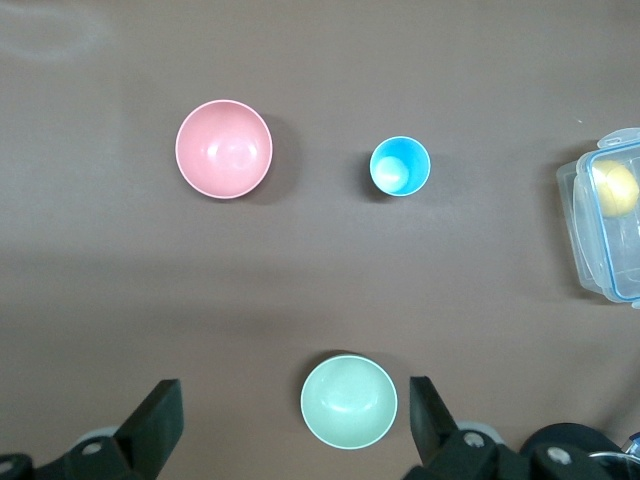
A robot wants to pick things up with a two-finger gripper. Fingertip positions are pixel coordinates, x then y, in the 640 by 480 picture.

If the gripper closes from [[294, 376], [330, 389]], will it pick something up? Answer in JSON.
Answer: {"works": true}

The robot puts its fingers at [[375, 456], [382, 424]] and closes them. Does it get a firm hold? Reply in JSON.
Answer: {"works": false, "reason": "finger_hits_object"}

